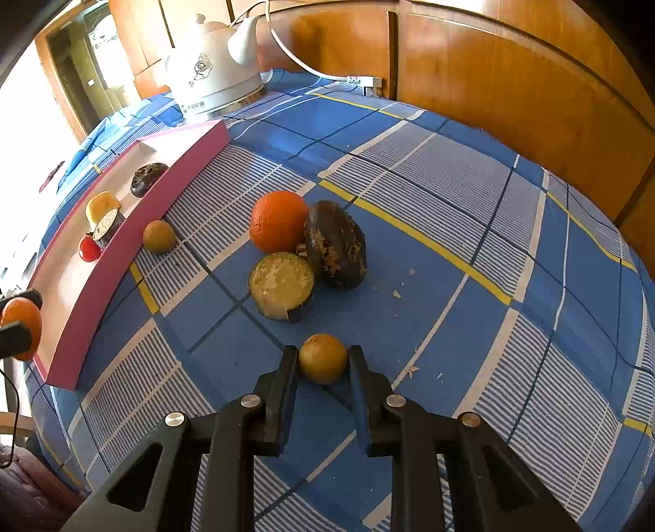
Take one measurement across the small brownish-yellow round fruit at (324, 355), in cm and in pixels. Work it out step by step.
True size ~ 2.3 cm
Edges: (312, 381), (334, 336)
Size in the image = sqrt((334 - 312)**2 + (381 - 336)**2) = 50 px
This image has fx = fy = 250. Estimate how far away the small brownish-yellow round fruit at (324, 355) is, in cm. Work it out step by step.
Distance from the camera = focal length * true size / size in the image = 250 * 2.3 / 50 = 11.5 cm
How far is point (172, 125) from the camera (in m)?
0.33
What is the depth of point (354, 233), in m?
0.12
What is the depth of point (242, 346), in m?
0.13
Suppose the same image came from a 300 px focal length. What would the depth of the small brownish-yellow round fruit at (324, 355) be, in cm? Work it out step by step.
Distance from the camera = focal length * true size / size in the image = 300 * 2.3 / 50 = 13.8 cm
